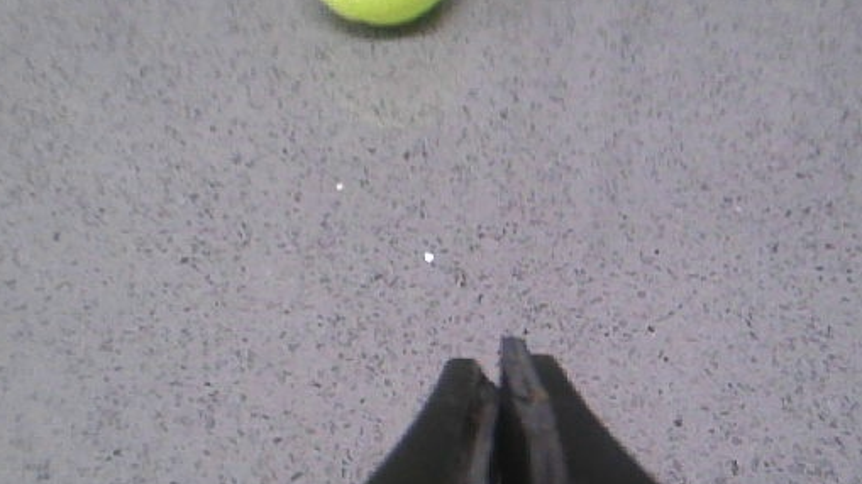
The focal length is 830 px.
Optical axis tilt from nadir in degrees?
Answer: 38°
